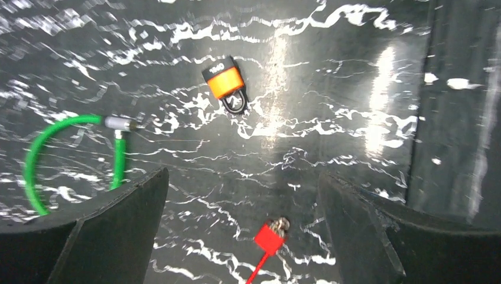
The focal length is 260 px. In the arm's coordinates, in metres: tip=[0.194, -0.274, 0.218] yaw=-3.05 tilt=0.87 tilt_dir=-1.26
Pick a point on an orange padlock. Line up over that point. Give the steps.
Orange padlock: pixel (221, 74)
Going straight down, the gripper lands at: (280, 153)
Gap right in the image ≈ -0.074 m
Gap up in the image ≈ 0.103 m
Image right, in the arm's axes = (cos(yaw), sin(yaw)) = (cos(-3.05), sin(-3.05)) = (-0.996, -0.091)
Image up, in the arm's axes = (-sin(yaw), cos(yaw)) = (0.091, -0.996)
Move = gap right · image right + gap up · image up = -0.074 · (-0.996, -0.091) + 0.103 · (0.091, -0.996) = (0.083, -0.096) m
Target = tip + move = (0.194, -0.274) + (0.083, -0.096) = (0.277, -0.370) m
Length of the move = √(0.083² + (-0.096)²) = 0.127 m
Lined up to begin with (within 0.02 m)? 0.127 ≥ 0.02, so no
